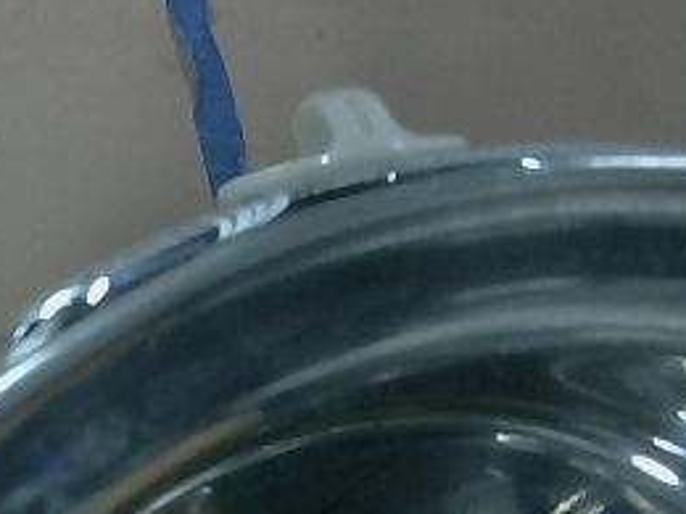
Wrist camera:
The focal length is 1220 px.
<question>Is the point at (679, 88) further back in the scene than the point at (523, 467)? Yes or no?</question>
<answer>yes</answer>
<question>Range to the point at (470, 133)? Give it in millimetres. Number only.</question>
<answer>277</answer>
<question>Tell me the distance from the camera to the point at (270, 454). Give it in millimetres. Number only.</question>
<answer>176</answer>
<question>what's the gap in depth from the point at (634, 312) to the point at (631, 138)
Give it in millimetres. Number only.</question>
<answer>123</answer>
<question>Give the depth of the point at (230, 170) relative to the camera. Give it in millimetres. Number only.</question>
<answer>265</answer>
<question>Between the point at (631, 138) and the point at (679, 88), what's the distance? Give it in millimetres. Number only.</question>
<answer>17</answer>
